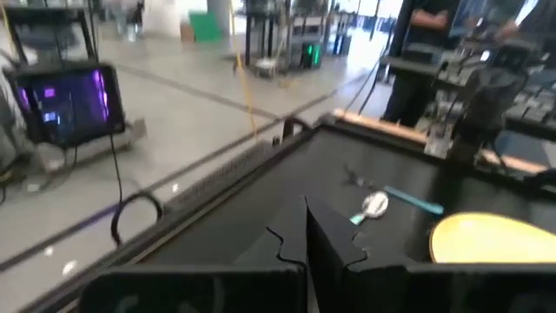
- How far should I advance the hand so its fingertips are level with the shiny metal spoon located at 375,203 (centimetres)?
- 35.0 centimetres.
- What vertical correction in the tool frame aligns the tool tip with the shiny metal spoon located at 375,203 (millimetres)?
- 192 millimetres down.
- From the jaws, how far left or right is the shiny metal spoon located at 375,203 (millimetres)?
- 160 millimetres to the right.
